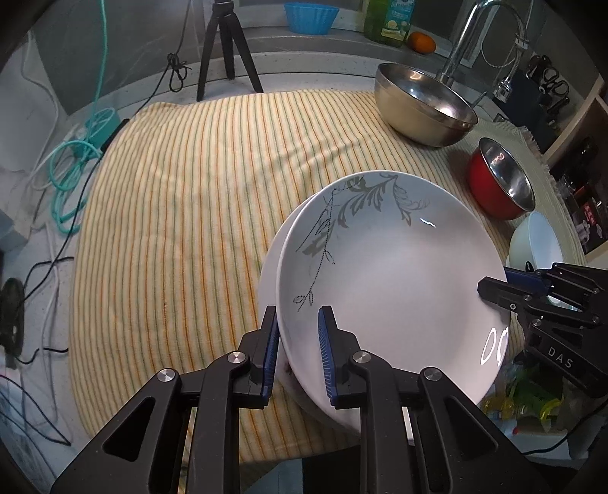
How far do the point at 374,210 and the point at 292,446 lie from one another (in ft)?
0.606

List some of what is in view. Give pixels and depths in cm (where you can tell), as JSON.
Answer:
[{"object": "top plate", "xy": [387, 274], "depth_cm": 15.9}, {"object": "striped cloth", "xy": [182, 212], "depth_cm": 18.9}, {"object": "large steel bowl", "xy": [422, 104], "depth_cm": 17.8}, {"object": "tripod", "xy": [224, 45]}, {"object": "faucet", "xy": [467, 34]}]

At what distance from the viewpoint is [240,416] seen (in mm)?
133

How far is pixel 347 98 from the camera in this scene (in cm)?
28.3

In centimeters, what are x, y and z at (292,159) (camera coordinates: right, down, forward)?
(-0.8, -9.1, 21.6)

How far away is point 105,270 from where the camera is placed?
0.161 m

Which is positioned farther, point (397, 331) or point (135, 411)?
point (397, 331)

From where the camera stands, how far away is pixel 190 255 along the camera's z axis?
0.573 feet

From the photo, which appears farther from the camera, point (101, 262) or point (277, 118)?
point (277, 118)

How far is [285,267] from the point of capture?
11.8 cm

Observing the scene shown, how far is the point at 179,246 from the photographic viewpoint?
0.581 ft

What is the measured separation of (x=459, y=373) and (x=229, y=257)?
0.198 m

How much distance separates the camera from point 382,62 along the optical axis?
14.08 inches

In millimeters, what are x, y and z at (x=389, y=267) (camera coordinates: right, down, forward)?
(65, 11, 161)

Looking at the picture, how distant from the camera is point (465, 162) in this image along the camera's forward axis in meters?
0.254

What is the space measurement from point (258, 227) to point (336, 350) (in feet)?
0.424

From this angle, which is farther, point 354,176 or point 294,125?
point 294,125

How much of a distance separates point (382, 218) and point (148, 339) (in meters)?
0.204
